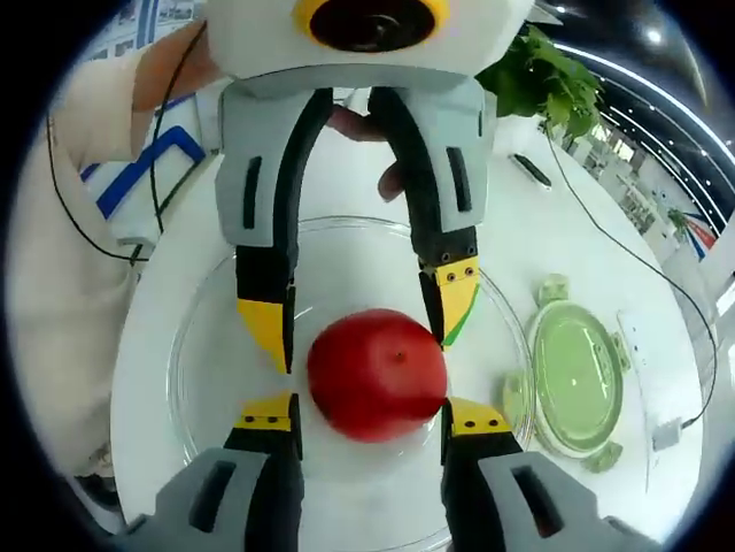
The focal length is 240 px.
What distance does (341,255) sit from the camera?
0.668ft

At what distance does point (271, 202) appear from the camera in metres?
0.08

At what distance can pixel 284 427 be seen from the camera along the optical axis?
7.2cm

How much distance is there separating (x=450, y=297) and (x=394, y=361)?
0.04m

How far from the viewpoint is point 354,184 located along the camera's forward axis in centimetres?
27.0

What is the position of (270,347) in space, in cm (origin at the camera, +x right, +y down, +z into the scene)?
(-5.4, 3.1, 10.8)

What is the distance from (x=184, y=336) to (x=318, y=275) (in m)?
0.12

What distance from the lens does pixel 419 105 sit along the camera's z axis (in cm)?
7.0

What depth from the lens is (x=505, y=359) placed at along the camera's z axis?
0.17m

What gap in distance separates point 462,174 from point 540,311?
7.03 inches

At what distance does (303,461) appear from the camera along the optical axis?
0.365ft

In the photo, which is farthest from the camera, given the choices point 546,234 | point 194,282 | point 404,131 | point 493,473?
point 546,234

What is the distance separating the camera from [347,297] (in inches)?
7.15

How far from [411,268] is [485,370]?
0.10m

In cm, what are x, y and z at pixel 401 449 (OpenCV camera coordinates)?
(1.2, 10.0, 12.4)

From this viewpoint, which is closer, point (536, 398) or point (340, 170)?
point (536, 398)

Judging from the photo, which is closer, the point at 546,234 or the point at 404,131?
the point at 404,131
